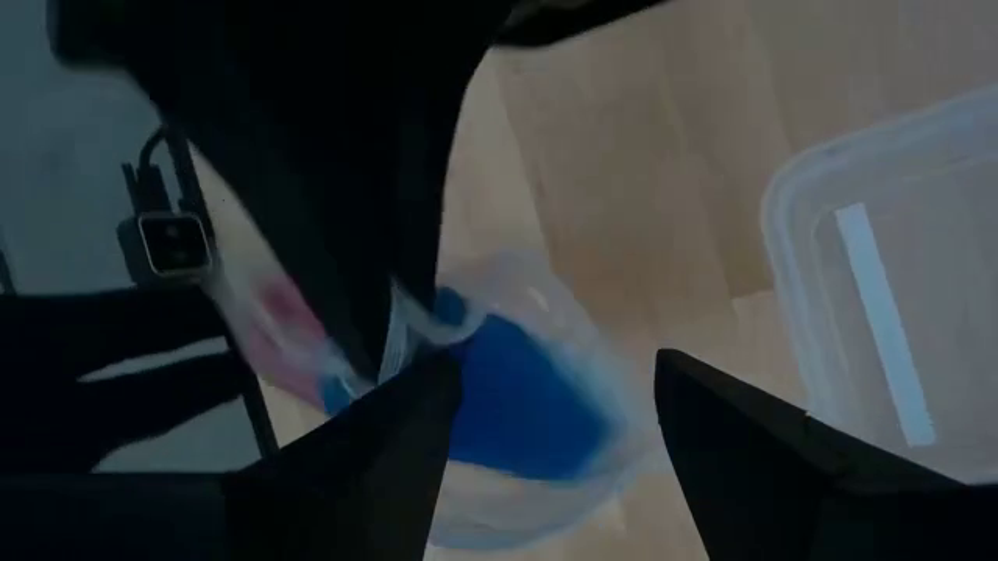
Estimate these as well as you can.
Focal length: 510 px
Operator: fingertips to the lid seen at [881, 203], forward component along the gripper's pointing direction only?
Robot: Approximately 13.1 centimeters.
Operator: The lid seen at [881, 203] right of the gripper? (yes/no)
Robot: Yes.
